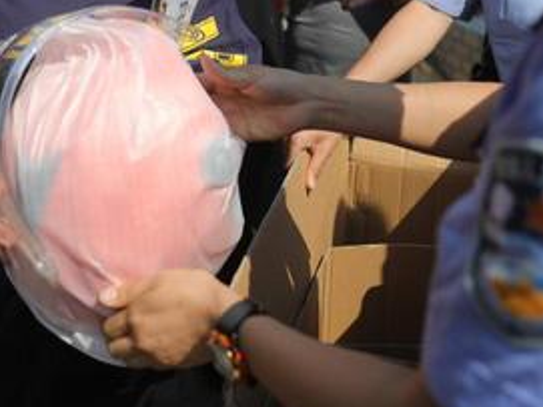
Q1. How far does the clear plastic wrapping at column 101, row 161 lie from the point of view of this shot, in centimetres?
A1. Roughly 117.6 cm from the viewpoint.

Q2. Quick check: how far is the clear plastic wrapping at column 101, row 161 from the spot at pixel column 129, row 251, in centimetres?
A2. I'd say 7.4 cm.

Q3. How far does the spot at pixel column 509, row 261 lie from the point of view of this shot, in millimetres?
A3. 941 mm or so.

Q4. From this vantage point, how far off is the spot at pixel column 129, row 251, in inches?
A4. Around 47.0 in.

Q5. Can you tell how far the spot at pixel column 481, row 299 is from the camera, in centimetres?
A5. Approximately 95.6 cm.

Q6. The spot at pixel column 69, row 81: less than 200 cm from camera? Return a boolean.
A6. True

